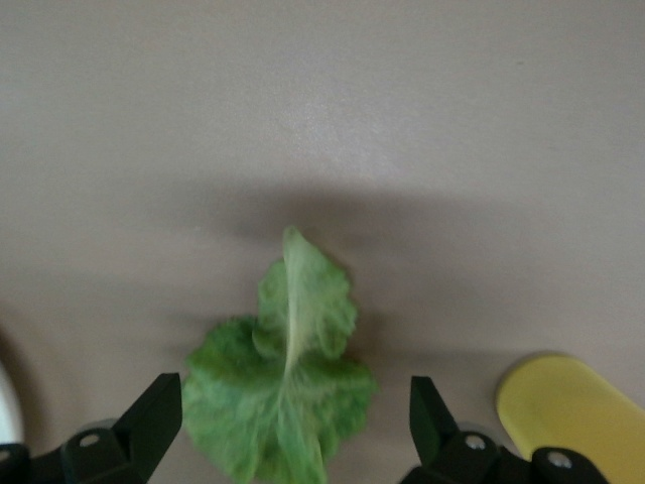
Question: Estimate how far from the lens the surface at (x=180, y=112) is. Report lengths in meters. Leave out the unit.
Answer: 0.222

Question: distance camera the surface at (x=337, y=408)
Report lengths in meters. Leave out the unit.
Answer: 0.239

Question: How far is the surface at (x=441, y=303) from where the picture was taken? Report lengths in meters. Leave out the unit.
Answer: 0.236

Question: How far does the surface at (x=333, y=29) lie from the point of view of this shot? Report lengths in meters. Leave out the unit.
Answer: 0.211

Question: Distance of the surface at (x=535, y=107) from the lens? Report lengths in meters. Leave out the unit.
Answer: 0.214

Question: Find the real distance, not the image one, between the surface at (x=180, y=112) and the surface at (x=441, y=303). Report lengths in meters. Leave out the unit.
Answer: 0.190

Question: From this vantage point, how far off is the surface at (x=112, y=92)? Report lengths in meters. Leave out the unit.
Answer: 0.221

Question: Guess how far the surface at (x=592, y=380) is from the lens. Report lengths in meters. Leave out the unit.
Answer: 0.212

